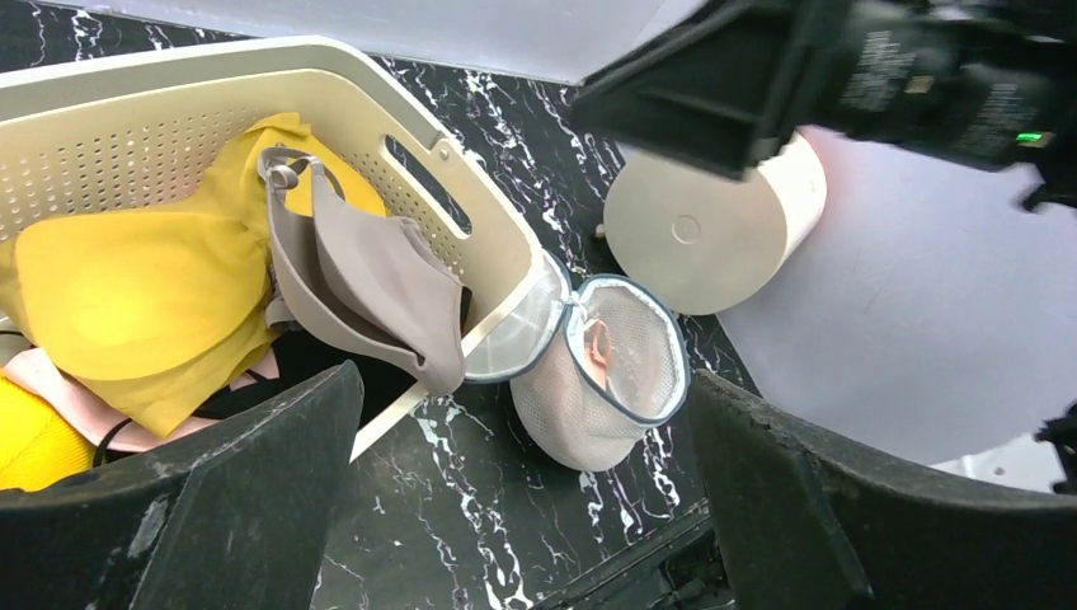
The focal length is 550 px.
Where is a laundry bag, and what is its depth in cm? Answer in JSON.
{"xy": [622, 348], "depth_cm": 62.2}
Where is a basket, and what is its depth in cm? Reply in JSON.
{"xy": [117, 123], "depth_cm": 34.6}
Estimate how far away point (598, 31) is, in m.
0.925
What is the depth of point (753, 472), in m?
0.102
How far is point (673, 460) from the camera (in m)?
0.661
